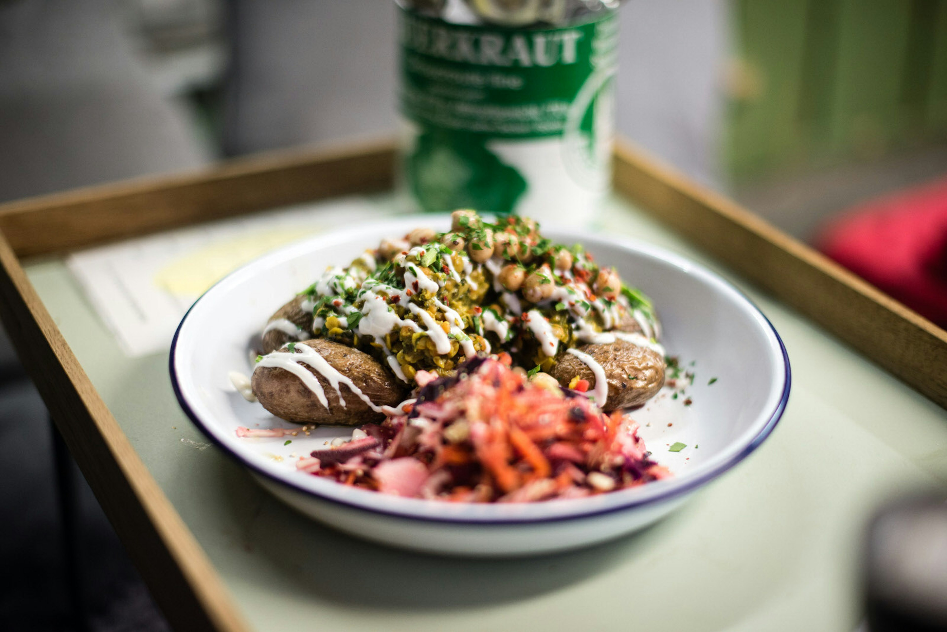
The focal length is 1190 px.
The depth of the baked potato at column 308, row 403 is 47cm.
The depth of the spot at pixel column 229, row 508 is 44cm.
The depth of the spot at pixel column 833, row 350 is 54cm.
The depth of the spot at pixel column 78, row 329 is 55cm.
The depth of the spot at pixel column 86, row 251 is 63cm.
